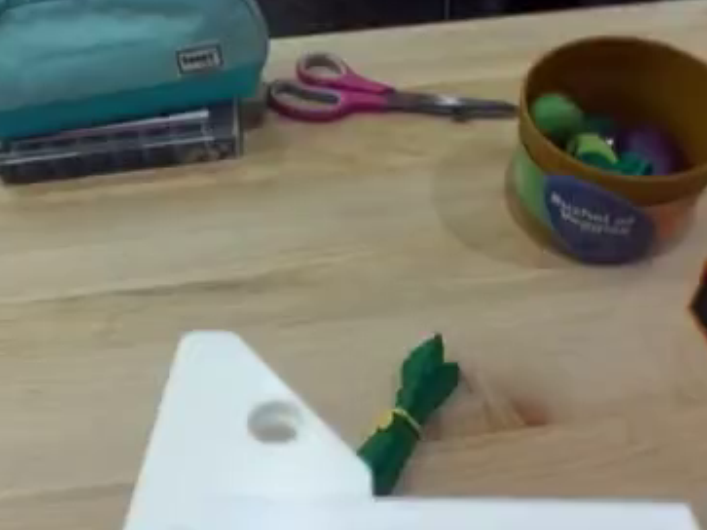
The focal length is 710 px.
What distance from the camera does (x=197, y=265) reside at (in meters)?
0.514

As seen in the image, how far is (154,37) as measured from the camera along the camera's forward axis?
55.2 centimetres

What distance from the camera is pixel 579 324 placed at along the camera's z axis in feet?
1.540

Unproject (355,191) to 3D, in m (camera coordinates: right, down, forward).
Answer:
(0.002, -0.057, 0.551)

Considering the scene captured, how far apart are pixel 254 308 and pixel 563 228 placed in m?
0.216

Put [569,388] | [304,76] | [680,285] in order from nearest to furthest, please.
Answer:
1. [569,388]
2. [680,285]
3. [304,76]

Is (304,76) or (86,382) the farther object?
(304,76)

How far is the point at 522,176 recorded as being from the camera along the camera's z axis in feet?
1.567

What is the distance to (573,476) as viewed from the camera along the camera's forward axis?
406mm

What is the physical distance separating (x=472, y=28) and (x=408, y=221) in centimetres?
26.1

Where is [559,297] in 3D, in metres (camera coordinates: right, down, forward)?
(0.141, 0.022, 0.483)

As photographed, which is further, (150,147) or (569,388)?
(150,147)

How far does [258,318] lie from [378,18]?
189.3 cm

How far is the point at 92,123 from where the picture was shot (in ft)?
1.984

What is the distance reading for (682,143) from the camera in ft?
1.642

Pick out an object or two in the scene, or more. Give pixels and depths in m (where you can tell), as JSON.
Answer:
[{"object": "green vegetable", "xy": [409, 419], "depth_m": 0.411}, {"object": "brown bucket", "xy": [626, 137], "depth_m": 0.521}, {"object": "bare white holder", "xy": [246, 468]}]

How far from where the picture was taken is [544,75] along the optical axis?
484 mm

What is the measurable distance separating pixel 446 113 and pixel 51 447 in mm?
390
